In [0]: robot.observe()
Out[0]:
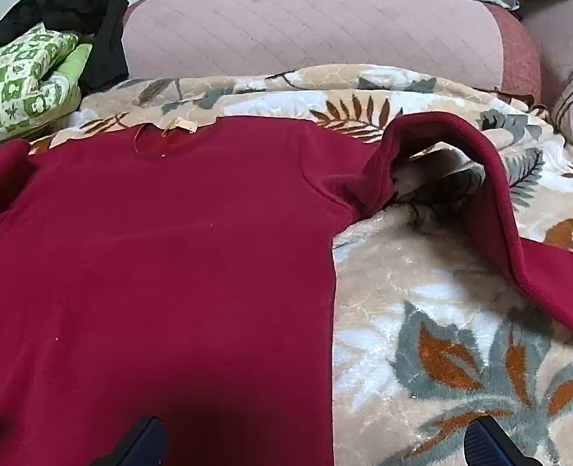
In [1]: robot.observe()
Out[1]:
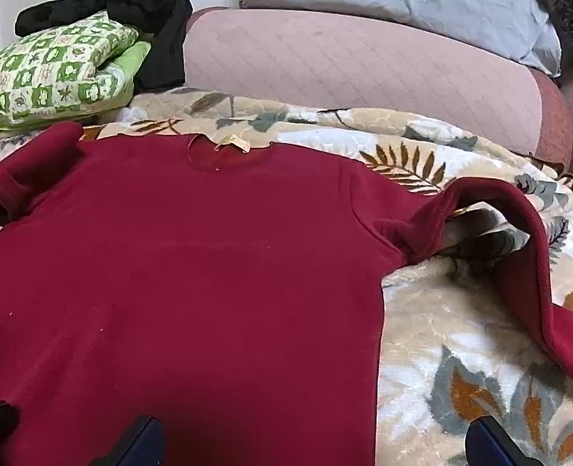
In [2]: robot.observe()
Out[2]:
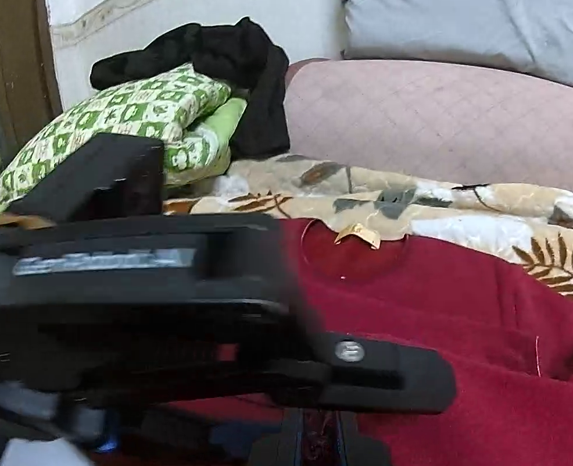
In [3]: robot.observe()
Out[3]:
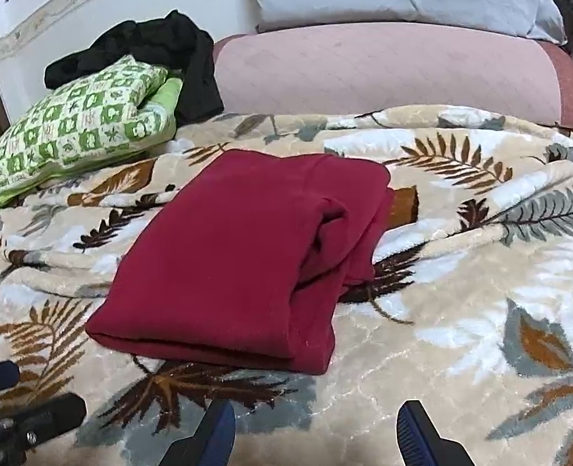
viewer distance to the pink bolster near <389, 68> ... 56.3 centimeters
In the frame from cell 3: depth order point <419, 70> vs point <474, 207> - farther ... point <419, 70>
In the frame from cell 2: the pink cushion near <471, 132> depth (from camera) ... 42.6 centimeters
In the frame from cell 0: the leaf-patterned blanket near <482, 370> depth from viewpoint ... 17.4 centimeters
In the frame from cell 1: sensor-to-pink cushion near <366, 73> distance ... 54.3 centimeters
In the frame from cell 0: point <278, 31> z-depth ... 51.1 centimeters
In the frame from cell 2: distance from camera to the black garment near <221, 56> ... 59.1 centimeters
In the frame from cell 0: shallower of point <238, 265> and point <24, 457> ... point <24, 457>
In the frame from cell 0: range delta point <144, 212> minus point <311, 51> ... -22.2 centimeters
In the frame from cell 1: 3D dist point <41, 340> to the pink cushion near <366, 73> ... 56.1 centimeters
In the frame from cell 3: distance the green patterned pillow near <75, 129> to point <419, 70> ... 58.4 centimeters
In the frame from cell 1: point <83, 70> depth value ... 47.5 centimeters
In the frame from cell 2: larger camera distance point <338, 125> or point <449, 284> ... point <338, 125>
